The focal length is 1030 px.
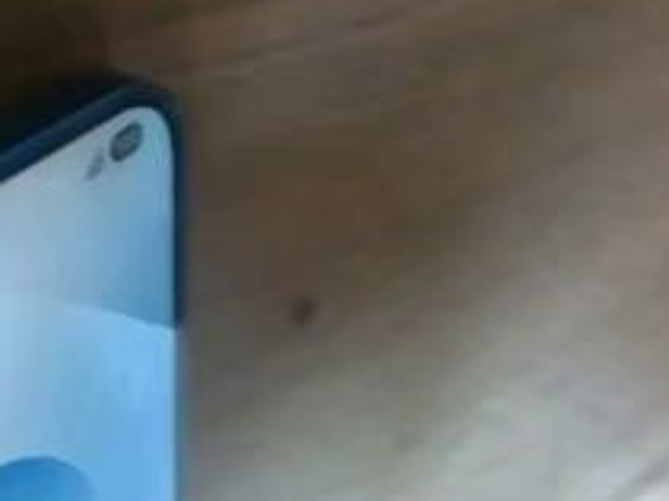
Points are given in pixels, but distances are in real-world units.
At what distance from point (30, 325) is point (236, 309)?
0.128 ft

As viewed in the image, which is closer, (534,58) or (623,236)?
(534,58)

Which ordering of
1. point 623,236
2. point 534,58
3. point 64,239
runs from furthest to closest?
1. point 623,236
2. point 534,58
3. point 64,239

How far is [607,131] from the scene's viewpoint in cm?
18.6

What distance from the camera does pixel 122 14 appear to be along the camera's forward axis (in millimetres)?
100

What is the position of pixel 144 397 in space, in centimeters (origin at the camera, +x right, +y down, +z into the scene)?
(-2.2, 1.7, 11.5)

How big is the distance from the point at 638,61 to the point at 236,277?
0.09 metres

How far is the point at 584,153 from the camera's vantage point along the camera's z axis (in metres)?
0.18

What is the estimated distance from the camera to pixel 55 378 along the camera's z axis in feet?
0.34

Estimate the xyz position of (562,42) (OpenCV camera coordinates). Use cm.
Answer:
(3.3, -3.0, 16.2)

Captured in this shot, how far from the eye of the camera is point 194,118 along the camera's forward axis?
11.3 cm

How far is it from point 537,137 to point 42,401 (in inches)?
3.78

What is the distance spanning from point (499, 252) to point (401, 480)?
0.148ft

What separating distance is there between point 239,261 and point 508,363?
0.276ft

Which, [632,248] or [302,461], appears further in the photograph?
[632,248]

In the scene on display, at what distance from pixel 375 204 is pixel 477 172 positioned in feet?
0.07

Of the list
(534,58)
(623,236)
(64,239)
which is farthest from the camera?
(623,236)

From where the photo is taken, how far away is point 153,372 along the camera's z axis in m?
0.12

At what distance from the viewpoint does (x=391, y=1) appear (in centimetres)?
12.9

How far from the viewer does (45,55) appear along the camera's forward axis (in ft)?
0.31

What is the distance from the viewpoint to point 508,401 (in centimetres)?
20.6

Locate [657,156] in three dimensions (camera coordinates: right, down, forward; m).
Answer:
(0.059, -0.017, 0.205)
